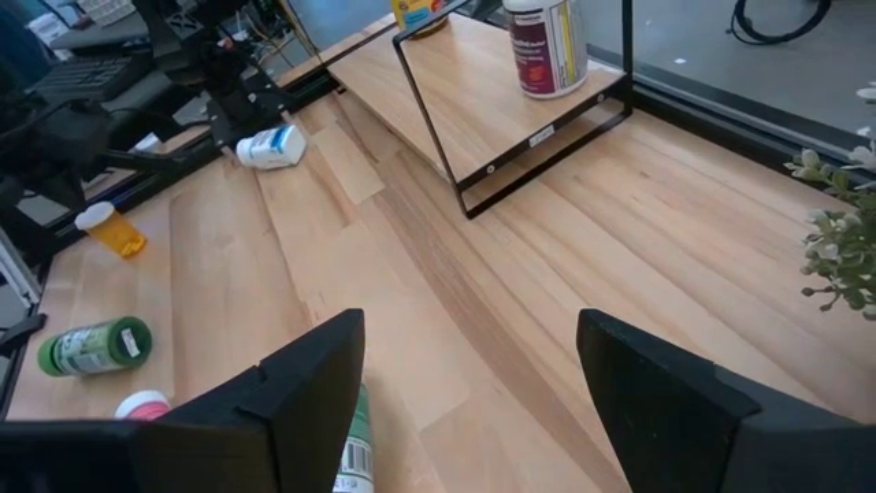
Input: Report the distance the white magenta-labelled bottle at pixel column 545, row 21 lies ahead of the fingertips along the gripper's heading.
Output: About 315mm.
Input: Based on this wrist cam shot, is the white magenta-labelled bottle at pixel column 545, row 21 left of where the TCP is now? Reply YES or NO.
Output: NO.
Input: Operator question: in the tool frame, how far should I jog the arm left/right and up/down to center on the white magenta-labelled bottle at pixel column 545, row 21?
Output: Right by 81mm; up by 104mm.
